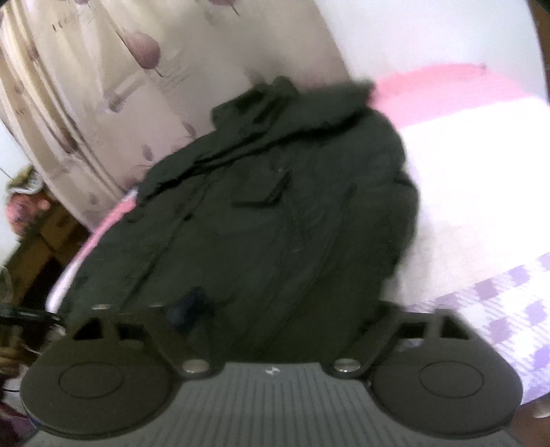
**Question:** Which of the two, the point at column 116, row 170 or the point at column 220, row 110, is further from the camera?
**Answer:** Ranking the point at column 116, row 170 and the point at column 220, row 110 by depth, the farther comes out as the point at column 116, row 170.

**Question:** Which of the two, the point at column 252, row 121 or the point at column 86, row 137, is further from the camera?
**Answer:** Of the point at column 252, row 121 and the point at column 86, row 137, the one sitting further away is the point at column 86, row 137.

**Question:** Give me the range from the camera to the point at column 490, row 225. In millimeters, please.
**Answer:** By my estimate, the point at column 490, row 225 is 137 millimeters from the camera.

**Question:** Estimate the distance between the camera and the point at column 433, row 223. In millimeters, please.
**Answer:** The camera sees the point at column 433, row 223 at a depth of 168 millimeters.

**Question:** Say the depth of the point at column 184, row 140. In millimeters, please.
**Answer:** From where the picture was taken, the point at column 184, row 140 is about 771 millimeters away.

